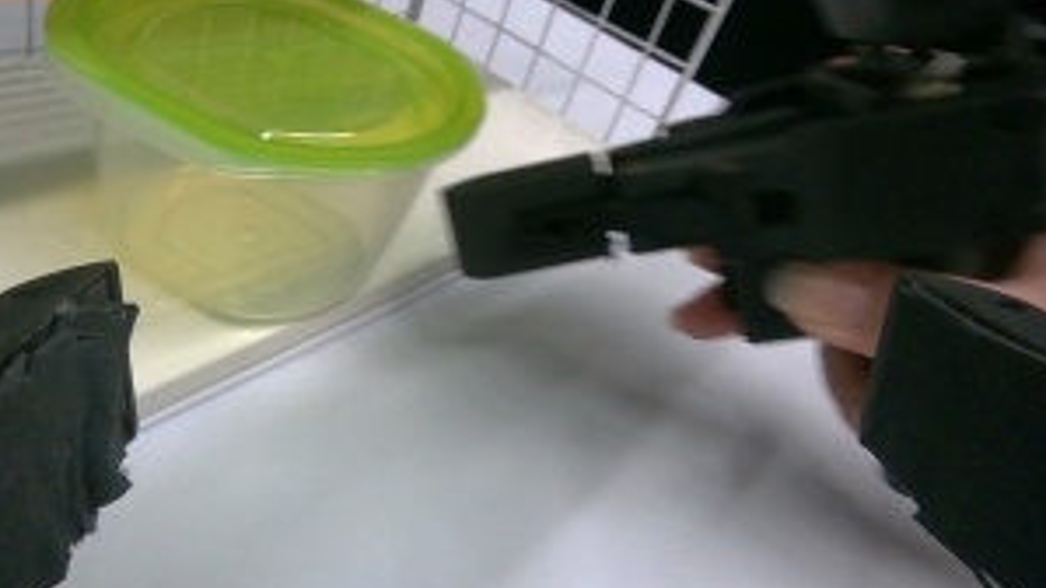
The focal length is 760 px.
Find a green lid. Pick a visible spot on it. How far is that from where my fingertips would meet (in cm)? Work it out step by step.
Where the fingertips would meet: at (491, 320), depth ≈ 11.4 cm
Green lid: at (274, 68), depth ≈ 20.5 cm
Ahead = object depth - fingertip depth = 20.5 - 11.4 = 9.1 cm
Right of the fingertips ≈ -5.1 cm
Down from the fingertips ≈ -6.2 cm
Distance = √(ahead² + right² + down²) = √(9.1² + (-5.1)² + (-6.2)²) = 12.1 cm
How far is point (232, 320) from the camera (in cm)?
20.2
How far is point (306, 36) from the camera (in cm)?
21.5
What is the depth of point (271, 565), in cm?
16.6
